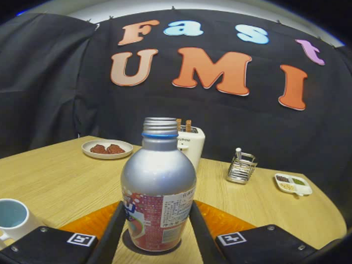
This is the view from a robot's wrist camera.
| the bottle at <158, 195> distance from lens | 10.2 cm |
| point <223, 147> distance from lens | 72.2 cm |
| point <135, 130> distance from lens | 87.2 cm |
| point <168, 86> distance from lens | 78.8 cm |
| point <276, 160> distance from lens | 63.7 cm |
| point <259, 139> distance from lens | 66.2 cm |
